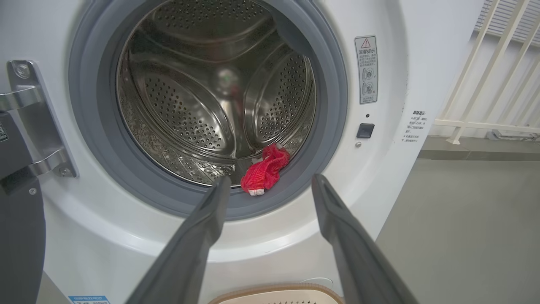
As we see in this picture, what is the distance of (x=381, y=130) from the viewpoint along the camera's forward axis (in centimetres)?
30.7

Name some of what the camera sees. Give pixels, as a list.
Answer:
- washing machine door (19,245)

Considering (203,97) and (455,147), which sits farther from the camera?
(455,147)

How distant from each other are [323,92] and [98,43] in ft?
0.854

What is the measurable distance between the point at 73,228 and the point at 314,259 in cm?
41.2

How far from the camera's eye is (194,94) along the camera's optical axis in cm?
59.0

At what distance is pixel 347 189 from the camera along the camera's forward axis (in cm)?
35.6

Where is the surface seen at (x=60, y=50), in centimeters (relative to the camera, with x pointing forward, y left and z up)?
(19.9, 22.0, 11.8)

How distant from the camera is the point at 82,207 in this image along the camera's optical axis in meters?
0.288

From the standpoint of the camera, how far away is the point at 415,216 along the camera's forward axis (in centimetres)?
88.9

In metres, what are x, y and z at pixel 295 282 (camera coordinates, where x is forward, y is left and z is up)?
(0.449, -0.054, -0.260)

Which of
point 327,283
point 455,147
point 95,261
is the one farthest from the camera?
point 455,147

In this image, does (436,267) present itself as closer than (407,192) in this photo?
Yes

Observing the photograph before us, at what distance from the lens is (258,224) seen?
36.8cm

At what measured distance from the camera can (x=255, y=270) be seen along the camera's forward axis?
0.402 metres

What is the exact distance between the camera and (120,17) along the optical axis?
0.194 m

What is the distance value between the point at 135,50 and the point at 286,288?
67.1 cm

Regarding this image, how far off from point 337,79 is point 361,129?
0.088m
